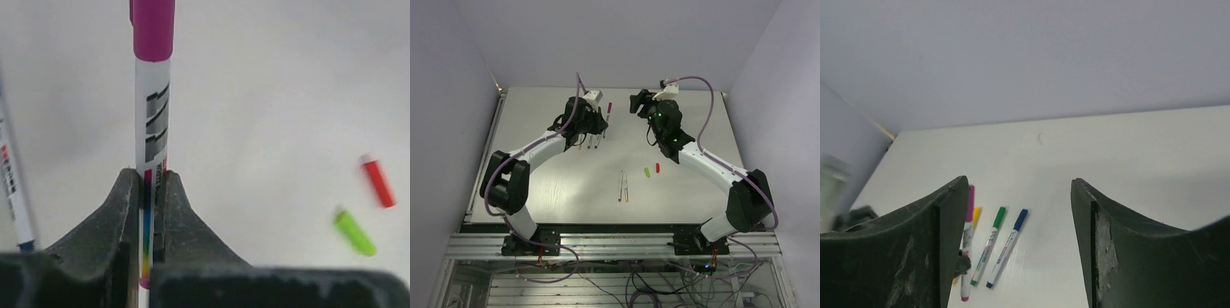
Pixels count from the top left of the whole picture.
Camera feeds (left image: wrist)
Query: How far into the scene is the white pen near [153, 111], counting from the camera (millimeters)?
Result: It's 118mm away.
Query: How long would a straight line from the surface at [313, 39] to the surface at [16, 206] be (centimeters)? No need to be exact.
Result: About 27cm, straight-line.
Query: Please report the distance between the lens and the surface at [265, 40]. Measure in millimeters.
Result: The camera is 356mm from the surface at [265, 40].
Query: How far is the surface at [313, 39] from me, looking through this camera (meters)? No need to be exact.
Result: The depth is 0.38m.
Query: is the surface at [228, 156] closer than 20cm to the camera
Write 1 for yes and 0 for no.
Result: 0
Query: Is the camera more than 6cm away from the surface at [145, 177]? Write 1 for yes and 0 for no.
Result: 1
